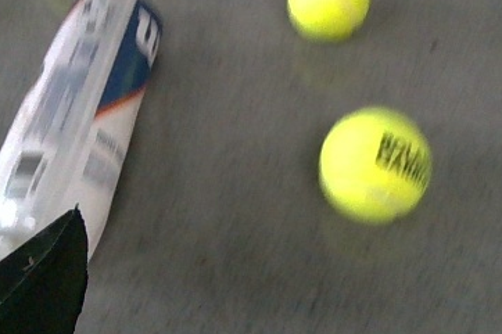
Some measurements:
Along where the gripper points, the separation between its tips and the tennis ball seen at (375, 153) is 19.0 centimetres.
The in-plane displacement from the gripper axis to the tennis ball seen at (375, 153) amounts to 5.7 centimetres to the right and 11.6 centimetres down.
